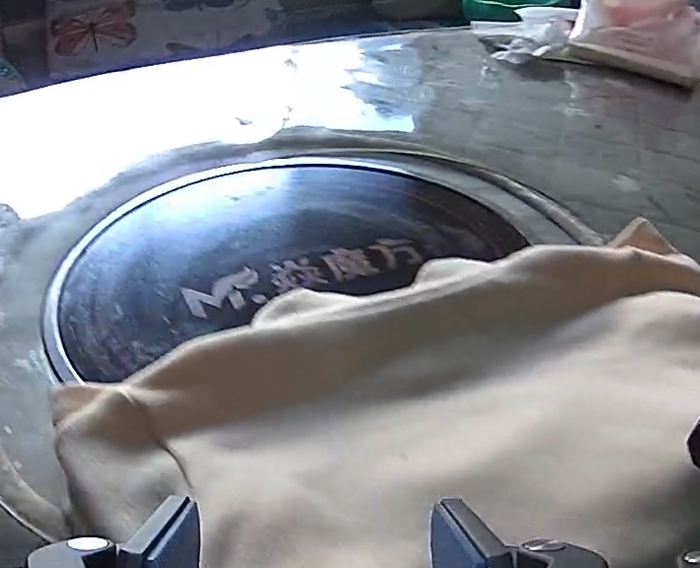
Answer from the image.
depth difference (point (x=116, y=174) farther than point (x=246, y=551)): 24.2 cm
point (x=470, y=194) distance to camera: 40.4 cm
point (x=213, y=21) depth (from camera): 171.4 cm
point (x=136, y=31) camera range: 164.8 cm
camera range to point (x=22, y=501): 21.8 cm
direct distance point (x=136, y=31)–point (x=213, y=21): 19.2 cm
